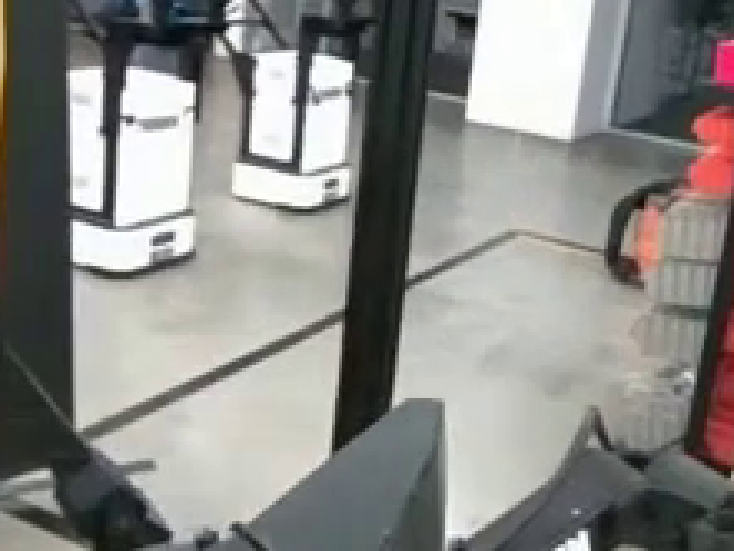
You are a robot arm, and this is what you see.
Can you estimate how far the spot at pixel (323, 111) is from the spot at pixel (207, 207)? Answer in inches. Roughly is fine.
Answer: ~30 in.
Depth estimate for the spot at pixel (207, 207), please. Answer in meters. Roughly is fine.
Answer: ~5.47 m.
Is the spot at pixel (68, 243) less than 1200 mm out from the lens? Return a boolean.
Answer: False
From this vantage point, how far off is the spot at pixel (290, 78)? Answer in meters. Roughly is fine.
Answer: ~5.37 m.
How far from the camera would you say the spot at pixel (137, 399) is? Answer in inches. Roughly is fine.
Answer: ~134 in.
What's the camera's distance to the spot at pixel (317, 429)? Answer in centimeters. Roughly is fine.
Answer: ~328 cm.
